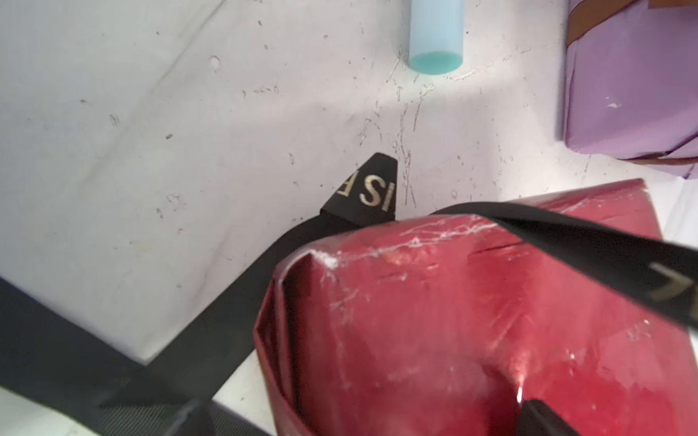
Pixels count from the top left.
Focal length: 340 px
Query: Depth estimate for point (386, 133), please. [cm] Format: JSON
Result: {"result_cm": 16.9}
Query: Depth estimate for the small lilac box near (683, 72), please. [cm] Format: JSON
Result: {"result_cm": 15.2}
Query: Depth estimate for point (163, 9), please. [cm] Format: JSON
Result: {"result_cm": 13.8}
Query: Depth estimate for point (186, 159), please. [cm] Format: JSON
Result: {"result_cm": 13.8}
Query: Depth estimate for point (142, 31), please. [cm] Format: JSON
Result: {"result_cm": 13.5}
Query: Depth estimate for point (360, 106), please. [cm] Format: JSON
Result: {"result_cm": 16.4}
